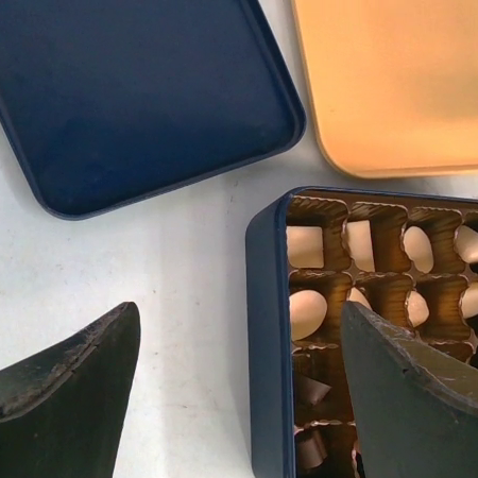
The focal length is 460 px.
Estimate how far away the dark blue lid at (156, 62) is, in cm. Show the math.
Real span ≈ 19.2 cm
Endpoints: (0, 116), (267, 25)
Apparent span = sqrt((267 - 0)^2 + (116 - 25)^2) = 282 px
Depth = focal length * real span / apparent span = 460 * 19.2 / 282 = 31.3 cm
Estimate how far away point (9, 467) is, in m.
0.07
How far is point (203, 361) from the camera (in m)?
0.28
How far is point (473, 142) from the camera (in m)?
0.38
